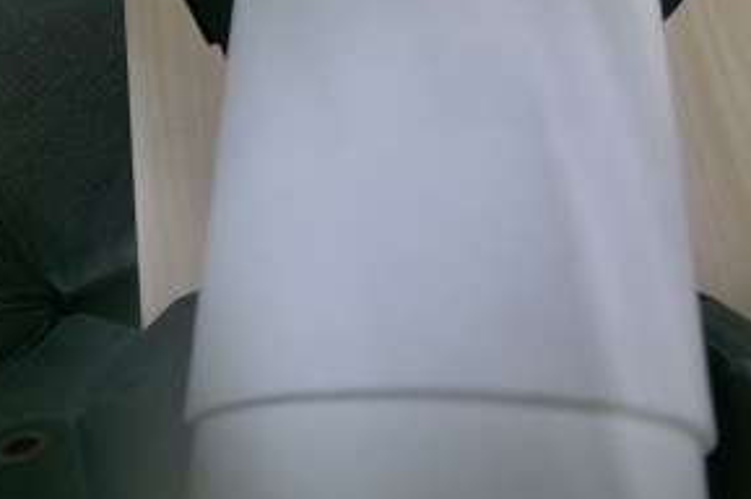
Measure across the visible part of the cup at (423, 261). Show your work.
True size ≈ 6.1 cm
Edges: (206, 261), (692, 261)
Size in pixels = 692 − 206 = 486 px
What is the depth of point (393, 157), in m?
0.06
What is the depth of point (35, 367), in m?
0.31
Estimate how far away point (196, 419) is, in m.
0.07
